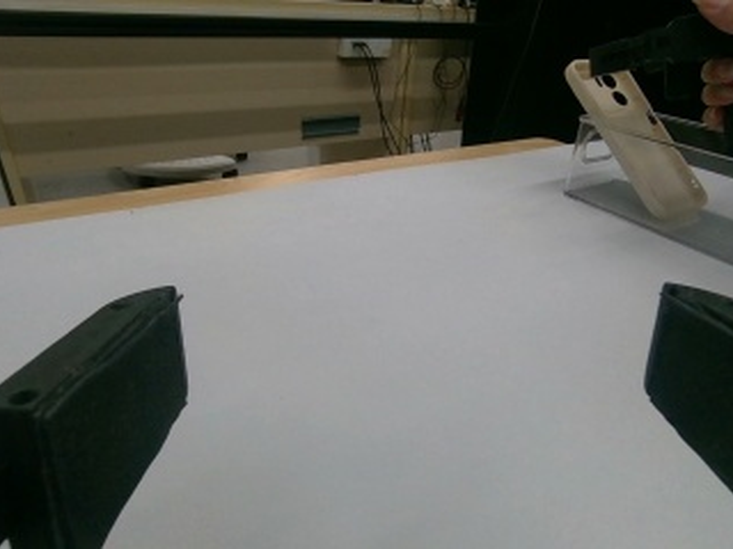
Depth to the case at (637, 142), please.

448 millimetres

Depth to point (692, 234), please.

404 millimetres

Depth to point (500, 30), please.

1375 millimetres

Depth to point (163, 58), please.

1271 millimetres

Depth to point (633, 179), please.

433 millimetres

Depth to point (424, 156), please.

610 millimetres

